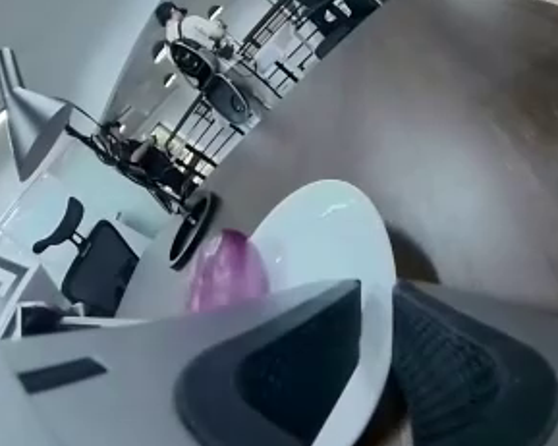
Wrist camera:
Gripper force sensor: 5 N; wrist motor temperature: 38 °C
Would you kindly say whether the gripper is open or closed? Nearly closed, around the dish's rim
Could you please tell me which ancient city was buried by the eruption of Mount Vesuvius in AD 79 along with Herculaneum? The city of Pompeii was buried by that eruption.
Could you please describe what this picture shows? A tilted view over a table shows two dark gripper fingers at the rim of a white dish, with a shiny purple object beside it and a desk lamp, office chairs and people in the background.
110 centimetres: is the surface at (223, 99) farther than that from the camera? Reply YES or NO. YES
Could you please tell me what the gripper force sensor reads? 5 N
Find out if the spot at (224, 271) is farther than 32 centimetres from the camera
Reply YES or NO. NO
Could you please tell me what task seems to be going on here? The gripper seems to be handling a white dish on a table, next to a shiny purple object.
